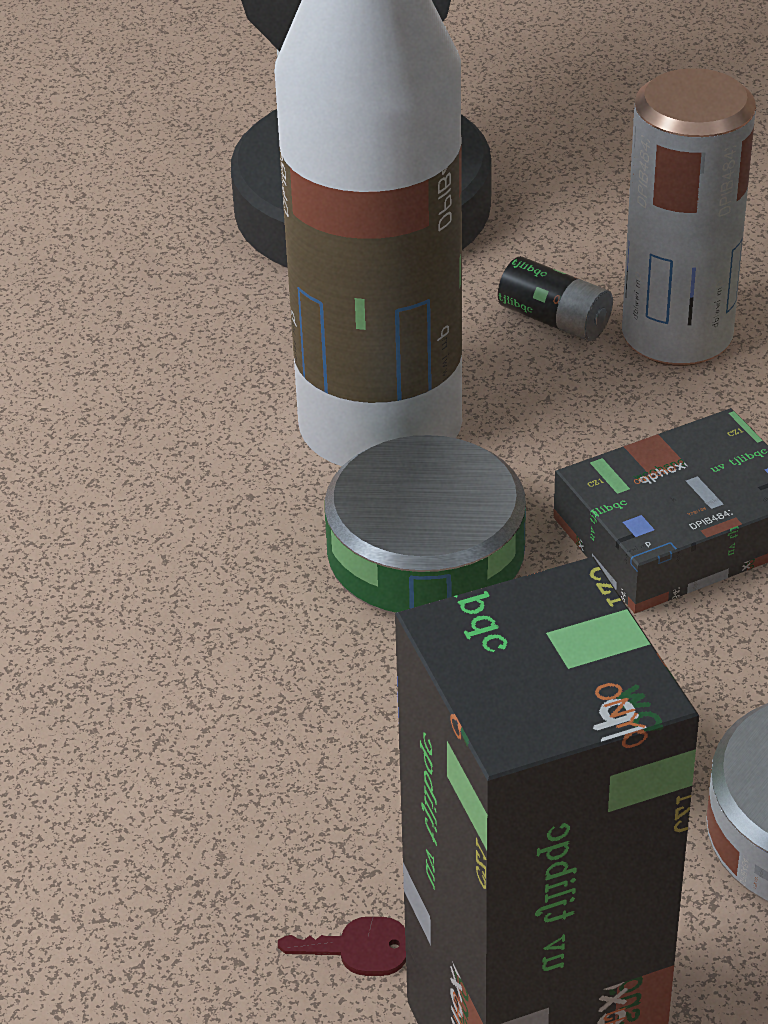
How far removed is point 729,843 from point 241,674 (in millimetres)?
215

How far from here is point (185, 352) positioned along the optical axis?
3.515 feet

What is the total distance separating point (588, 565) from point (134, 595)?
12.74 inches

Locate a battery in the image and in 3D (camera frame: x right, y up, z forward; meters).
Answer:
(555,298), at (0.082, 0.102, 1.060)

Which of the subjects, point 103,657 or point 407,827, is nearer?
point 407,827

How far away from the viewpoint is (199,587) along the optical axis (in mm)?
950

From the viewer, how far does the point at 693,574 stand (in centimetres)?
93.2

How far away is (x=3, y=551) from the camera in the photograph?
3.181 feet

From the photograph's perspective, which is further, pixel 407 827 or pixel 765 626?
pixel 765 626

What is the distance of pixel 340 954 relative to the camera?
804 mm

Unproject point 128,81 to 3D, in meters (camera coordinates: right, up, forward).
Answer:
(-0.144, 0.243, 1.259)

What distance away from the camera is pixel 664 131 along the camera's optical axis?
0.97 m

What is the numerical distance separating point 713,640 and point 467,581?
104 millimetres

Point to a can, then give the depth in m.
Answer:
(423, 522), 0.924 m

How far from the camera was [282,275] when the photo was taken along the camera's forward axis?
1.12 metres

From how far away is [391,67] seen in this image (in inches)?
34.40

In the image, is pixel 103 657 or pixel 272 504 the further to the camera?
pixel 272 504

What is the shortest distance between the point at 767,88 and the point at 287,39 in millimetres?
425

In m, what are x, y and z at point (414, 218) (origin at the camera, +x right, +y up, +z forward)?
(0.013, 0.121, 0.916)
